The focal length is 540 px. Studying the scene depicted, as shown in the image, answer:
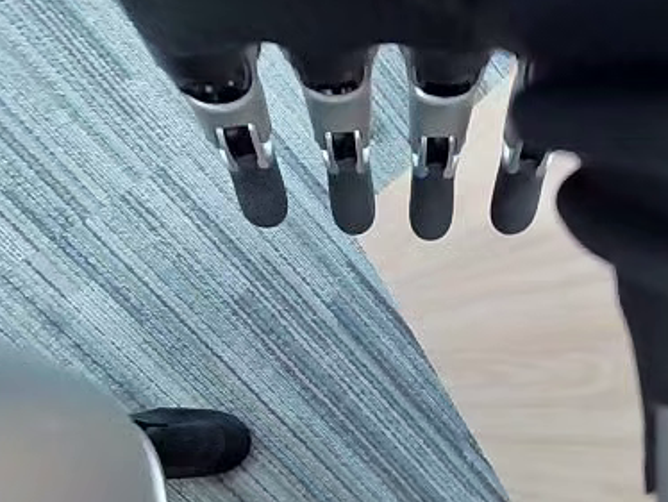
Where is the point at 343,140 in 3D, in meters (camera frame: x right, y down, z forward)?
(0.003, -0.030, 0.155)

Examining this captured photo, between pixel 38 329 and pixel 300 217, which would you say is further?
pixel 300 217

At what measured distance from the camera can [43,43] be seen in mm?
628

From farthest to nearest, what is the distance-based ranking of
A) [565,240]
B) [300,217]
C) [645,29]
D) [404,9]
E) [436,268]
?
[300,217]
[436,268]
[565,240]
[404,9]
[645,29]

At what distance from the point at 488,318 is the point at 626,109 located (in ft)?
1.48

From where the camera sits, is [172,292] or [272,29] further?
[172,292]

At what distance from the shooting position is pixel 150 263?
603 mm

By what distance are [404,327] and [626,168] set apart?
2.103 feet

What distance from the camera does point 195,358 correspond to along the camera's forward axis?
592 millimetres

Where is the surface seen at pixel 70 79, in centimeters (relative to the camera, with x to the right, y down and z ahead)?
(-26.2, -16.9, 62.8)

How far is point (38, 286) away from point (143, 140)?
0.607 feet

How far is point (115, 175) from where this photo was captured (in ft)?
2.02

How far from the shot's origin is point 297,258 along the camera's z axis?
65.5cm

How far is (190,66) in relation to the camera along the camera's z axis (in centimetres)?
10.5

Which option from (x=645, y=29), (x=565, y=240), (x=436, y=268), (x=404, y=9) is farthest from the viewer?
(x=436, y=268)

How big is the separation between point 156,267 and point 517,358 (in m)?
0.38

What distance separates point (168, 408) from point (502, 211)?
1.639 ft

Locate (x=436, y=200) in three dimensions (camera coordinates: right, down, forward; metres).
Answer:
(0.032, -0.015, 0.169)

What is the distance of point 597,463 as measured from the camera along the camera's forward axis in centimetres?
43.4

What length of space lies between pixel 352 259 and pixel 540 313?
303mm

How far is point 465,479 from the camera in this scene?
649 millimetres

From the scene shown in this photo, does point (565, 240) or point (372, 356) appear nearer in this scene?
point (565, 240)

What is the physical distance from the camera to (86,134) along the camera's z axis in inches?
24.32
